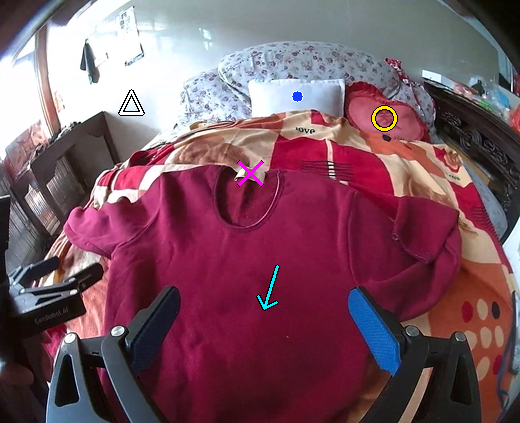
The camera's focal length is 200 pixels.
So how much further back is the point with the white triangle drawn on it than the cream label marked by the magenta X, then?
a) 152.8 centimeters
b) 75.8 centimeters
b)
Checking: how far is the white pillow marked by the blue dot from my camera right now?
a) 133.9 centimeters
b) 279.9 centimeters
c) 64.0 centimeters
c)
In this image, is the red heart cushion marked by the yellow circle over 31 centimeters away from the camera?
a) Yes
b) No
a)
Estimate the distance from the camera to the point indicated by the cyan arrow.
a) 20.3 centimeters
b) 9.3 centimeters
a)
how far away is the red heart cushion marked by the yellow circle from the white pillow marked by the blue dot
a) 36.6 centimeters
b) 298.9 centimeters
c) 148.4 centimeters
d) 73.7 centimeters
a)
